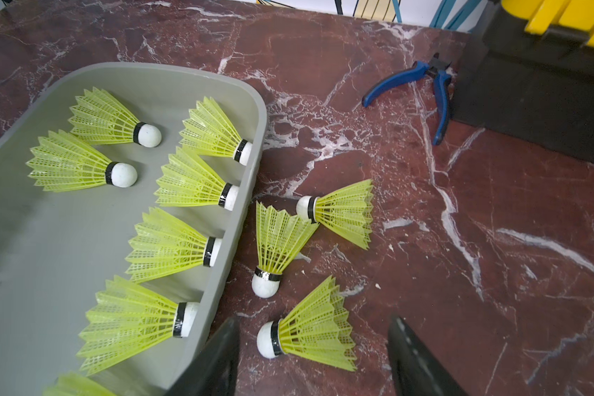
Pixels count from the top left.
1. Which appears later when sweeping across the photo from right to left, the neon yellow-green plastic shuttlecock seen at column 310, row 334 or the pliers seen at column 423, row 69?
the neon yellow-green plastic shuttlecock
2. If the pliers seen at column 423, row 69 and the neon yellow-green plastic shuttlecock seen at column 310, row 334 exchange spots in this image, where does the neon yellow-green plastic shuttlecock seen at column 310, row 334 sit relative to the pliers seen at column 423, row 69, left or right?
right
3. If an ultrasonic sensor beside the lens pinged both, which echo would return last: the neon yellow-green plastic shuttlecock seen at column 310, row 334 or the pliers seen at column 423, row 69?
the pliers
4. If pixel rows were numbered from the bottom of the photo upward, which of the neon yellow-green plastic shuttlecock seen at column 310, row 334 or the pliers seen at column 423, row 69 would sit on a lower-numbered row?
the neon yellow-green plastic shuttlecock
